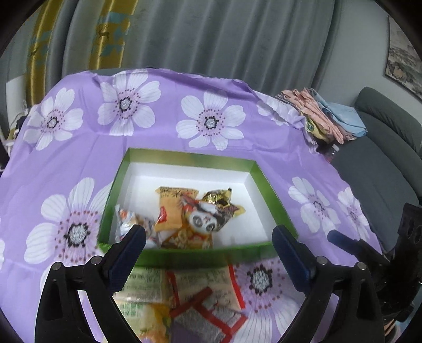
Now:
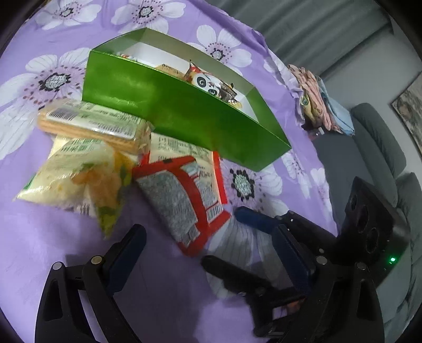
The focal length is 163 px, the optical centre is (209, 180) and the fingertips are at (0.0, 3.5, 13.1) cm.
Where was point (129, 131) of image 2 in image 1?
[158, 295]
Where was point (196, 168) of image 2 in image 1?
[213, 302]
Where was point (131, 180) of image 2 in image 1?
[171, 321]
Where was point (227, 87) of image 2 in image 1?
[223, 206]
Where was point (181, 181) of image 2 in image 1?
[203, 314]
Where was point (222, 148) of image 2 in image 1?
[237, 257]
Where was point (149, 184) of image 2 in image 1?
[183, 321]
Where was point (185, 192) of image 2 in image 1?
[208, 321]
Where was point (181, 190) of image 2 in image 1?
[205, 320]
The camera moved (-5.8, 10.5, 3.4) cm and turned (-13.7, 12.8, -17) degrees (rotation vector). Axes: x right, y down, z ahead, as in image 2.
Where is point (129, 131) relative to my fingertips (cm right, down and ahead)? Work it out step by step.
Match in image 1: (158, 295)
Lens distortion: too large to triangulate
Estimated depth: about 11.2 cm
Right of the camera: about -6.2 cm
Down from the camera: about -3.8 cm
From the fingertips = (right, down, depth) - fingertips = (-6.2, -3.8, 11.2) - (0.0, 3.5, 13.1) = (-6.2, -7.3, -1.9) cm
Between the fingers? no
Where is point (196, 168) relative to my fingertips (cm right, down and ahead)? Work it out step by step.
Match in image 1: (213, 302)
Lens distortion: too large to triangulate
Estimated depth: about 15.4 cm
Right of the camera = (x - centre x) * depth / focal length = (196 - 209) * 15.4 / 163 = -1.2 cm
Down from the camera = (y - centre y) * depth / focal length = (168 - 180) * 15.4 / 163 = -1.1 cm
From the fingertips = (right, down, depth) - fingertips = (-1.2, -1.1, 15.4) - (0.0, 3.5, 13.1) = (-1.2, -4.6, 2.3) cm
Between the fingers? no
